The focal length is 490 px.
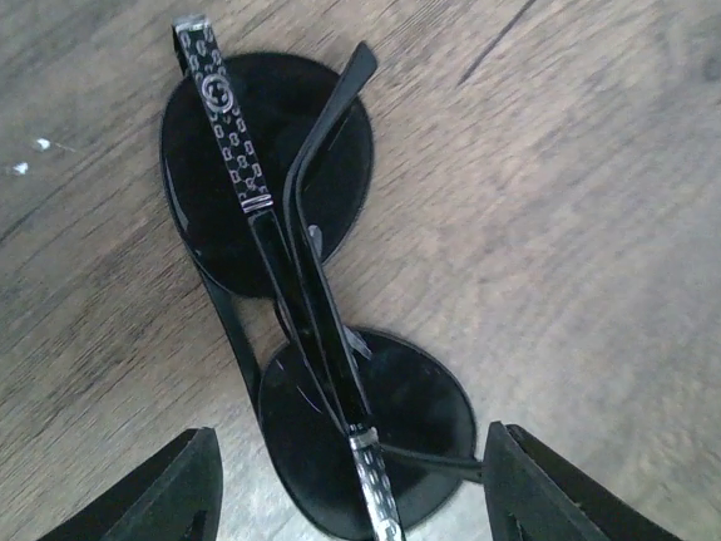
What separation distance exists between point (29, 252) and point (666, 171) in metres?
0.19

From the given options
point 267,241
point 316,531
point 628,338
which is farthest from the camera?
point 628,338

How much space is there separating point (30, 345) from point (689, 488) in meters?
0.21

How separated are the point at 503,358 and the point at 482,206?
0.05 meters

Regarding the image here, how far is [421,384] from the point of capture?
0.14 m

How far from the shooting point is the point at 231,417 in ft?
0.43

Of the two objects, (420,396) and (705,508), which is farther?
(705,508)

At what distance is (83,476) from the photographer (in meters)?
0.12

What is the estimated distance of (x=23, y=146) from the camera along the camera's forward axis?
0.390 feet

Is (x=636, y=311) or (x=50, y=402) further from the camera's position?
(x=636, y=311)

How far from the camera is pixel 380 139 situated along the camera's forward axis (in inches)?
5.48

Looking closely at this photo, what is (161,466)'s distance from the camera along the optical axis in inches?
2.95

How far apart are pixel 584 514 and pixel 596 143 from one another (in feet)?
0.41

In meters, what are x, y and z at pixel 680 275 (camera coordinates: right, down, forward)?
(0.106, 0.002, 0.163)

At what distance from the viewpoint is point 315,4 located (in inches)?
5.29

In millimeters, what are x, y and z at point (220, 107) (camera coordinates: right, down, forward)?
(-31, -36, 109)

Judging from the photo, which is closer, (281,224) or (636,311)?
(281,224)

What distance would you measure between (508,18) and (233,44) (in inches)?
3.20

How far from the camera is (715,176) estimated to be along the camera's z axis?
0.17m

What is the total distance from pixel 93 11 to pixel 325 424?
0.402 ft

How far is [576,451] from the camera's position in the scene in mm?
155

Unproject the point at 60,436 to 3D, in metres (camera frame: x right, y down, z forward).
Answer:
(-0.076, 0.042, 0.122)

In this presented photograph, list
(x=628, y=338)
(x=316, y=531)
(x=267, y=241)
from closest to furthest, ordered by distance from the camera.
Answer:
(x=267, y=241)
(x=316, y=531)
(x=628, y=338)
